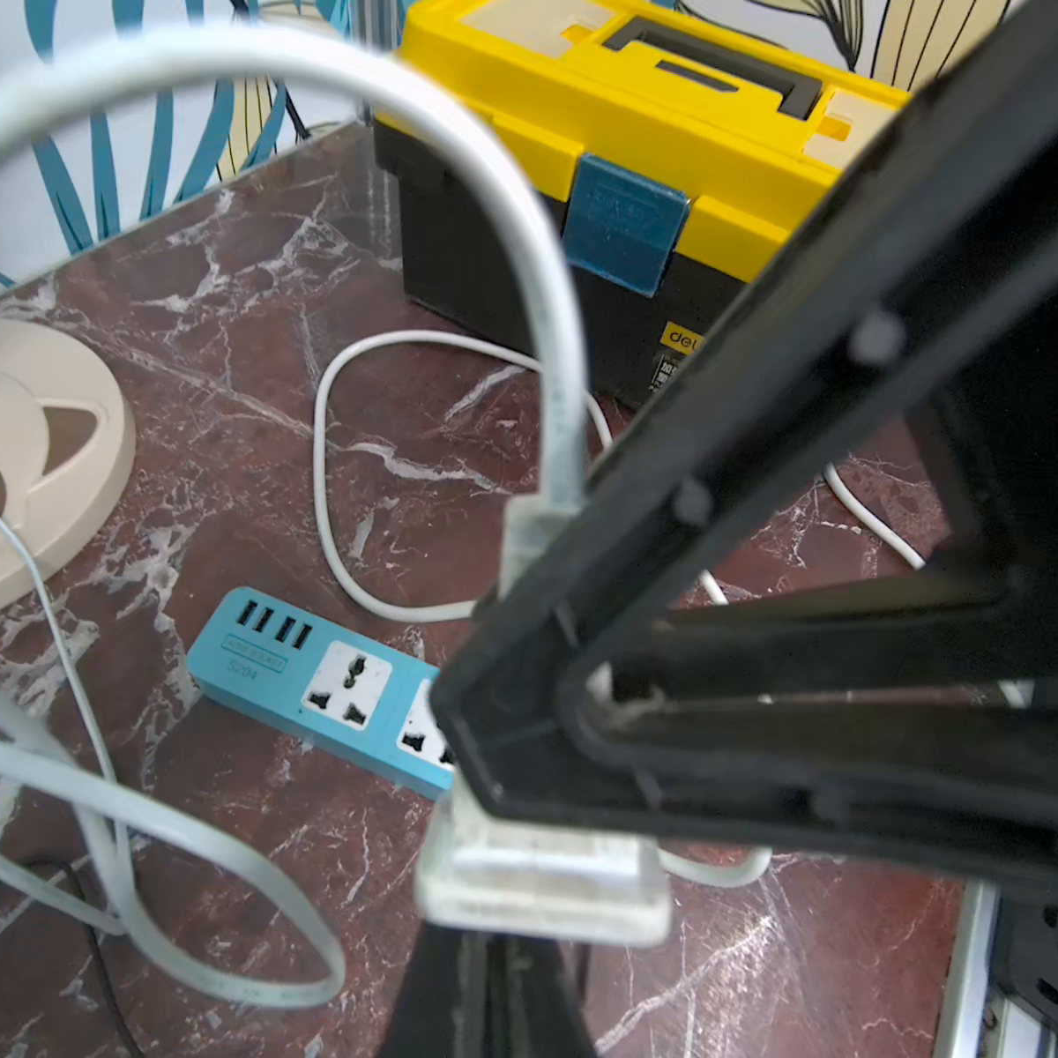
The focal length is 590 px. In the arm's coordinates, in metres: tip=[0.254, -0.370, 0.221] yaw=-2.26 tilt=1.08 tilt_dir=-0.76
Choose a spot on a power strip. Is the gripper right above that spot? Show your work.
Power strip: at (285, 666)
Spot straight below the gripper: (423, 930)
Error right in the image ≈ -0.074 m
Error up in the image ≈ 0.101 m
Image right, in the arm's axes = (cos(yaw), sin(yaw)) = (cos(-2.26), sin(-2.26)) = (-0.636, -0.772)
Image up, in the arm's axes = (-sin(yaw), cos(yaw)) = (0.772, -0.636)
Move = error right · image right + error up · image up = -0.074 · (-0.636, -0.772) + 0.101 · (0.772, -0.636) = (0.125, -0.007) m
Goal = tip + move = (0.254, -0.370) + (0.125, -0.007) = (0.379, -0.377) m
Length of the move = √(0.125² + (-0.007)²) = 0.125 m
Lined up (within 0.02 m)? 0.125 ≥ 0.02, so no
